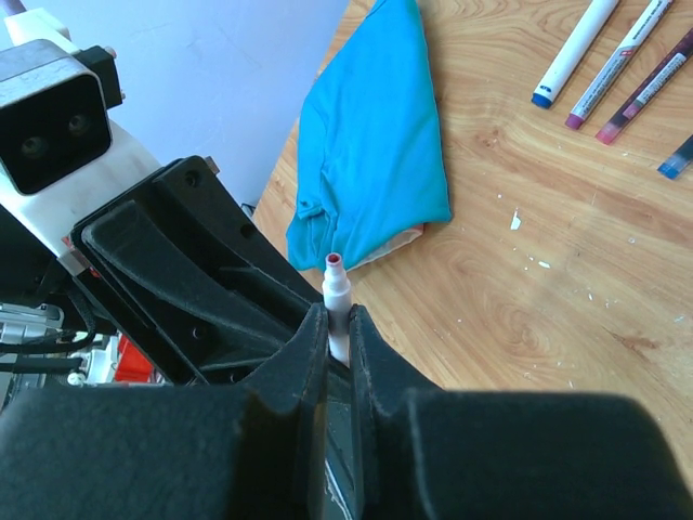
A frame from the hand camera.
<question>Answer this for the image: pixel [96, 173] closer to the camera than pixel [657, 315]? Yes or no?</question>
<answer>yes</answer>
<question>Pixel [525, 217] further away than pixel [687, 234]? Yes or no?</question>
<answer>yes</answer>
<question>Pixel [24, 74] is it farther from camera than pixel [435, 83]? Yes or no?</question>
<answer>no</answer>
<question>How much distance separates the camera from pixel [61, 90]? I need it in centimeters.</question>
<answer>Depth: 14.3 cm.</answer>
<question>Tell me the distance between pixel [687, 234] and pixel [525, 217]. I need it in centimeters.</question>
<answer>Straight line: 9.9 cm.</answer>
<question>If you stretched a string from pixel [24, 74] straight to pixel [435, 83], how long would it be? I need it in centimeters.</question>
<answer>Roughly 36.9 cm in a straight line.</answer>
